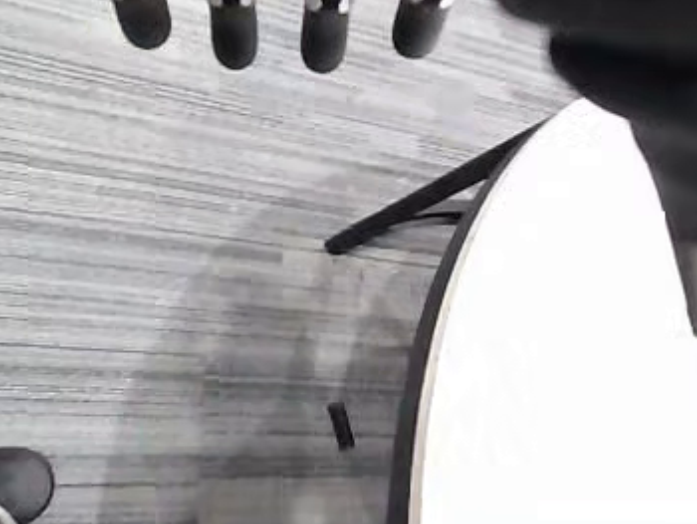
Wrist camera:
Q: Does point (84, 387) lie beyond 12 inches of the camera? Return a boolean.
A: True
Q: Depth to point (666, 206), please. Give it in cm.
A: 8
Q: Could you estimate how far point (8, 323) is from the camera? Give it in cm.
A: 49
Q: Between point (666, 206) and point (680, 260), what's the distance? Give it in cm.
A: 1
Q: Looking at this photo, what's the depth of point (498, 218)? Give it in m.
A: 0.32
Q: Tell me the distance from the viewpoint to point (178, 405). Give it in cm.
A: 54
